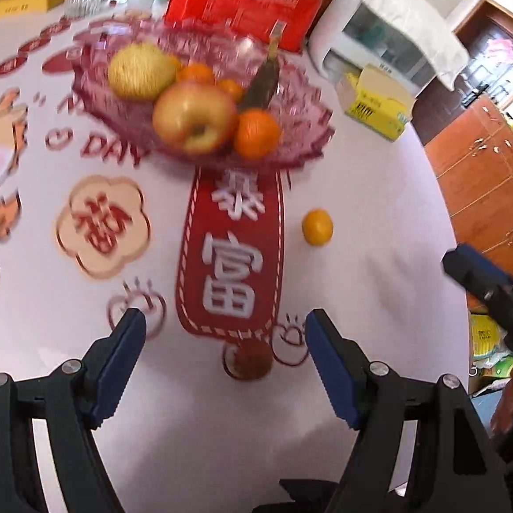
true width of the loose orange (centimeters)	3.2
